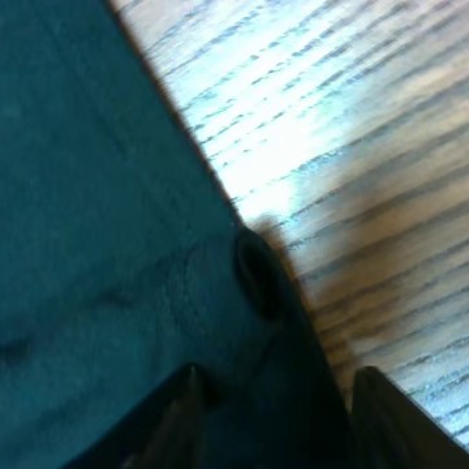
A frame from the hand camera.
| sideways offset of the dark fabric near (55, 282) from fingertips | Left by 63 millimetres. |
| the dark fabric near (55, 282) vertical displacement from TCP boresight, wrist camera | Up by 9 millimetres. |
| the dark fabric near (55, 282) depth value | 120 millimetres. |
